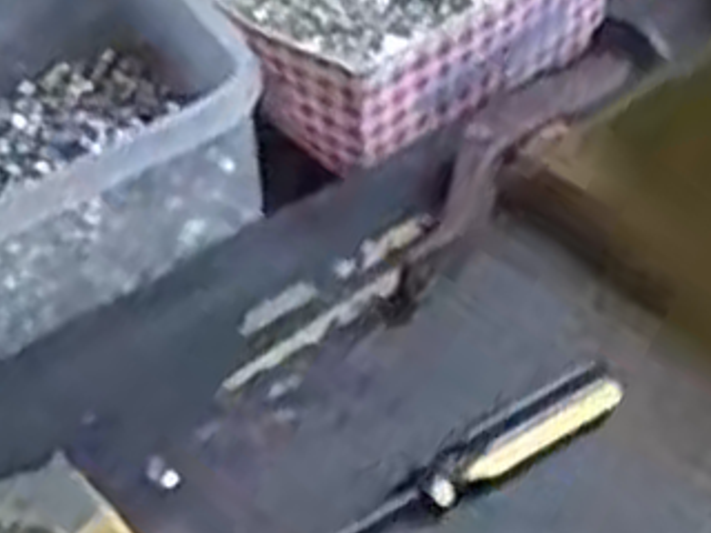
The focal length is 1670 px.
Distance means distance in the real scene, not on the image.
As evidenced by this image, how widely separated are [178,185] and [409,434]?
0.136 metres

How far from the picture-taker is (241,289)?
53.9 cm

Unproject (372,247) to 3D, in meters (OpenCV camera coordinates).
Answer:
(0.006, -0.006, 0.543)

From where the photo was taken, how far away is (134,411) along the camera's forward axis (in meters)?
0.506

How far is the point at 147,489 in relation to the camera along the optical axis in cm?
48.9

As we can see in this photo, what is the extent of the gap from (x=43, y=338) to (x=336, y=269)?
0.097 m

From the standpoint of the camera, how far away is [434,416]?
0.498 metres

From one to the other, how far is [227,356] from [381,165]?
0.089m

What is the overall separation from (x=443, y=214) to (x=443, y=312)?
1.38 inches

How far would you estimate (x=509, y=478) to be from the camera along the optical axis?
1.564ft

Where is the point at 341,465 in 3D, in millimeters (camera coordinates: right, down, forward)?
(-4, 59, 493)

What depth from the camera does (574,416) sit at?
0.483 meters

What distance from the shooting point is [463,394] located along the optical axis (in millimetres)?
501

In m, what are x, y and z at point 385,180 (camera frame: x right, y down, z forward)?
(0.010, -0.028, 0.558)

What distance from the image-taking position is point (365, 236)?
54.7cm

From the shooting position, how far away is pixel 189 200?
570mm

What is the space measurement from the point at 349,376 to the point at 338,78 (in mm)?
103

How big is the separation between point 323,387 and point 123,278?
8.5cm
